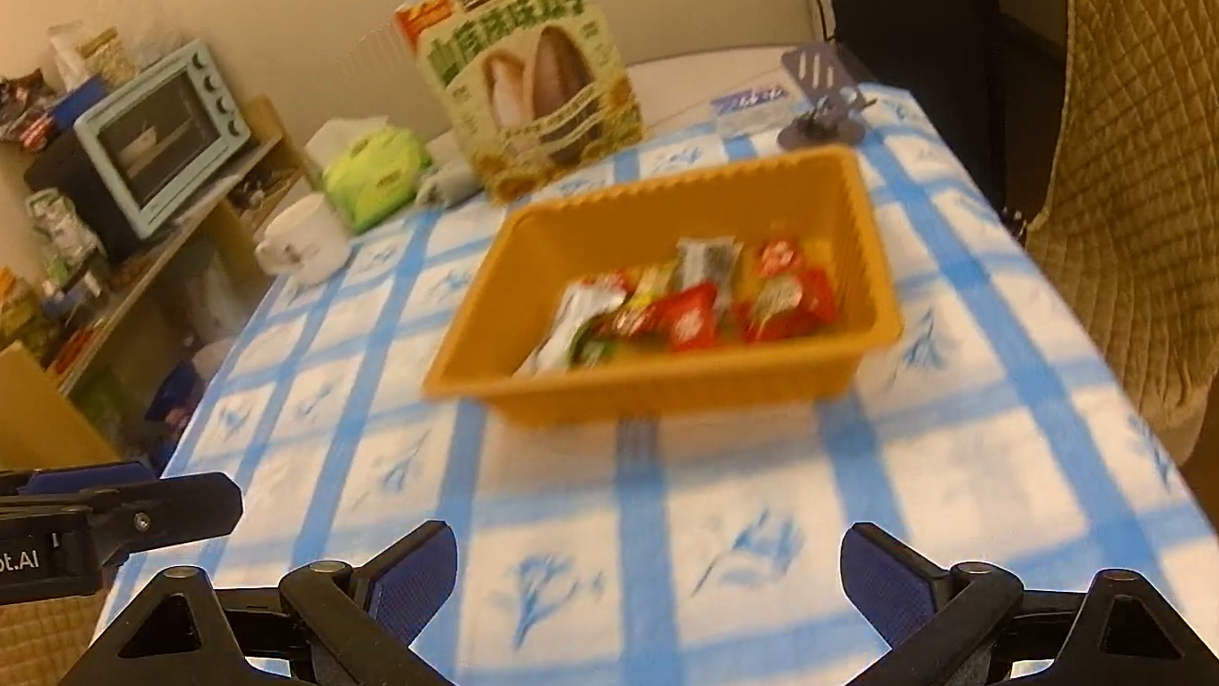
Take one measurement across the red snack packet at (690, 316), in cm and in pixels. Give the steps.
Actual size: about 3.8 cm
Edges: (658, 320), (714, 314)
Size in the image = sqrt((714 - 658)^2 + (320 - 314)^2) = 56 px
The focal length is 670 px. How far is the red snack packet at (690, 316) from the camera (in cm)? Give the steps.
Distance = focal length * actual size / size in the image = 670 * 3.8 / 56 = 45.5 cm
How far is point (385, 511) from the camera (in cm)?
41.6
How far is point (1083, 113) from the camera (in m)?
0.729
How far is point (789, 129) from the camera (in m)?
0.640
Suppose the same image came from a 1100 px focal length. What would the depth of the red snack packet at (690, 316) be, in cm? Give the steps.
Distance = focal length * actual size / size in the image = 1100 * 3.8 / 56 = 74.6 cm
